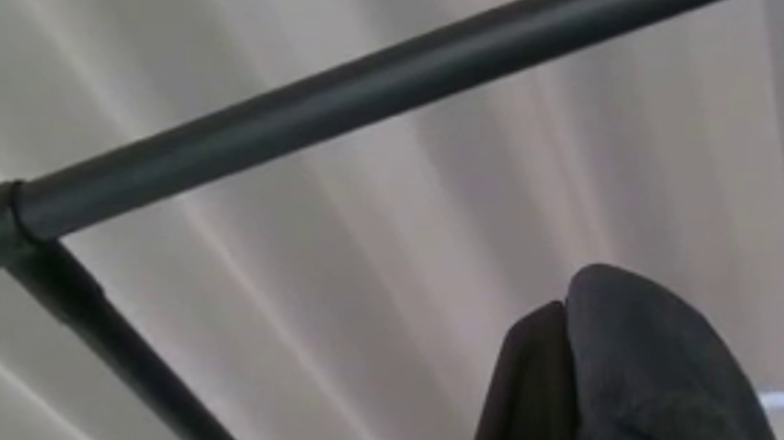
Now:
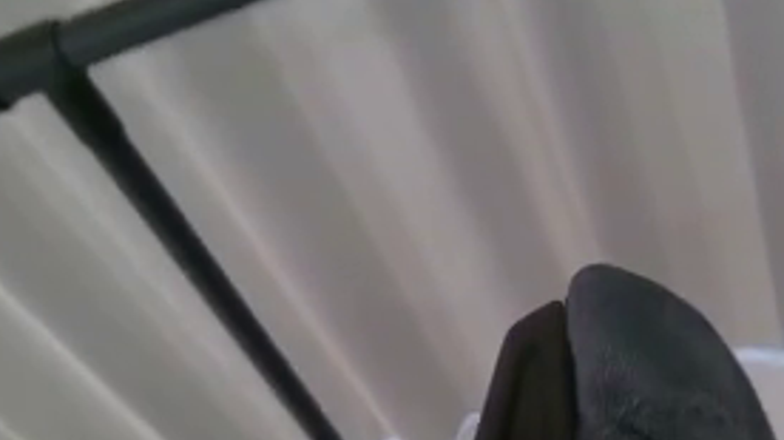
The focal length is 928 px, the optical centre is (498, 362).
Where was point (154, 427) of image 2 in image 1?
out of view
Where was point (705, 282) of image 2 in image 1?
[737, 327]
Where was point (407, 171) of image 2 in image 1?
[419, 223]
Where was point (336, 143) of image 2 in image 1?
[342, 196]
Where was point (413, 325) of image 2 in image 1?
[426, 376]
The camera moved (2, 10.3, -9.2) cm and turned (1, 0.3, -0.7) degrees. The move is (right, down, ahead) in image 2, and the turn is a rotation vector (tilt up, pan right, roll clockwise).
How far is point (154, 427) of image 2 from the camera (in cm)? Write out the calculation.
Match in image 1: out of view, so can't triangulate
Depth by eye ≈ 149.7 cm
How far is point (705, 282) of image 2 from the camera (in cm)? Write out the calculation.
Match in image 1: (737, 327)
Lens distortion: small
Corrected for the turn = (737, 327) rotated by (-1, -0.3, 0.7) degrees = (732, 346)
Shift in y = 346 - 282 = 64 px
Pixels from centre = 346 - 362 = -16 px
Depth = (focal length * move down - pixels from centre * move ahead) / shift = (928 * 10.3 - (-16) * (-9.2)) / 64 = (9558.4 - 147.2) / 64 = 9411.2 / 64 = 147.1 cm
